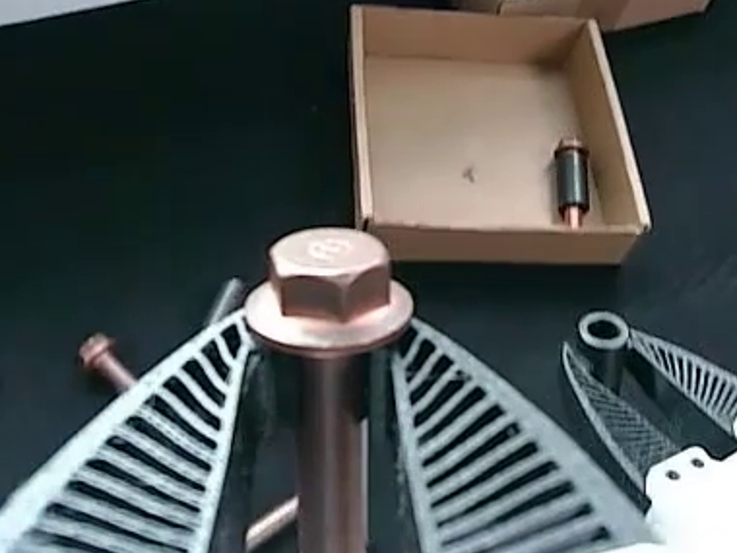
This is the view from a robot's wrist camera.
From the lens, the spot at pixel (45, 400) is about 47 cm away.
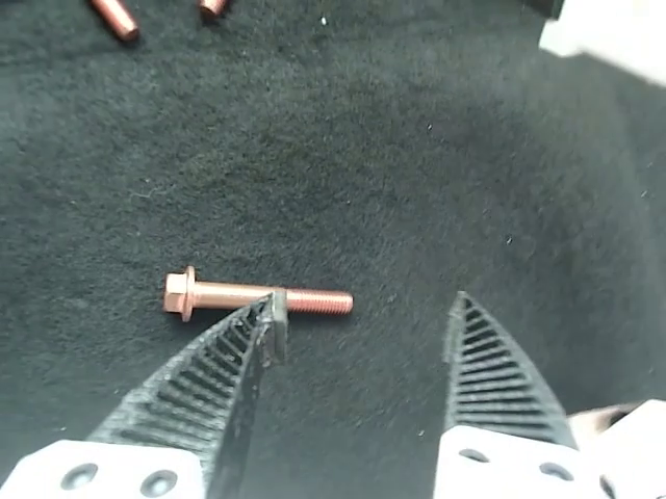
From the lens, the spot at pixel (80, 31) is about 19 cm away.
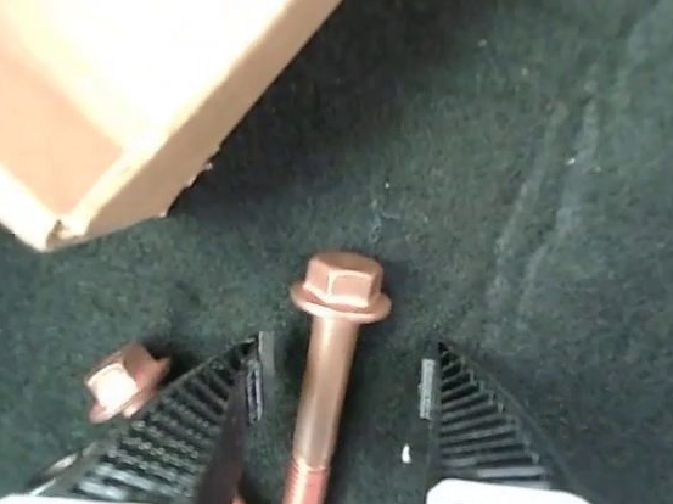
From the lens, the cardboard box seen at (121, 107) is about 11 cm away.
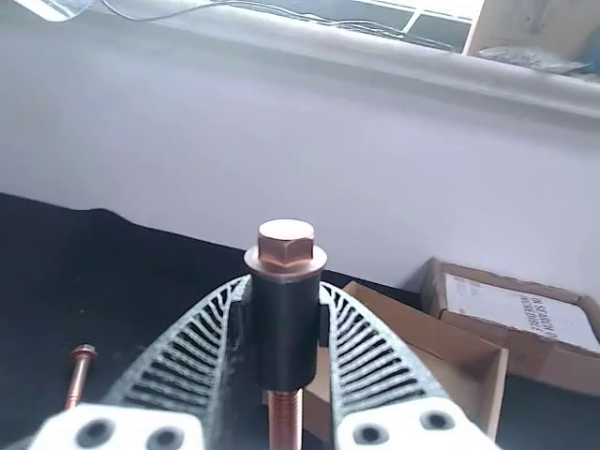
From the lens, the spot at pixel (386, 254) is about 50 cm away.
